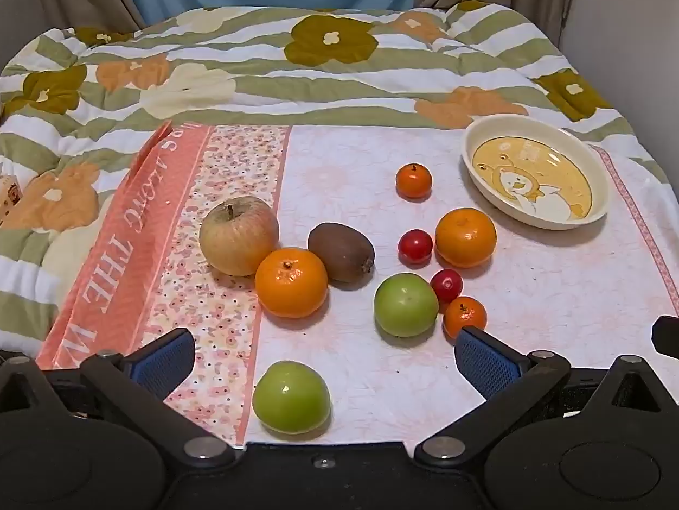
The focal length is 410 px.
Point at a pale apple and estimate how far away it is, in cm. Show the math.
Pixel: (239, 233)
Opposite edges: (212, 266), (265, 202)
Span in the image = sqrt((265 - 212)**2 + (266 - 202)**2) = 83 px
Physical span ~ 7.2 cm
Distance = focal length * physical span / span in the image = 410 * 7.2 / 83 = 35.6 cm
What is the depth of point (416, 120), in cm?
81.4
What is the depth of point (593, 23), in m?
1.05
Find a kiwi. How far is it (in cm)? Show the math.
Pixel: (342, 247)
Opposite edges: (322, 223), (362, 276)
Span in the image = sqrt((362 - 322)**2 + (276 - 223)**2) = 66 px
Physical span ~ 6.1 cm
Distance = focal length * physical span / span in the image = 410 * 6.1 / 66 = 37.9 cm
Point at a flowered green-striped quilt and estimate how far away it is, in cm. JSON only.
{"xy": [83, 96], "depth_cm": 90.8}
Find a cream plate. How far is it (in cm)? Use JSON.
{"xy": [535, 172], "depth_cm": 44.8}
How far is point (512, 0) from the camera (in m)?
1.22
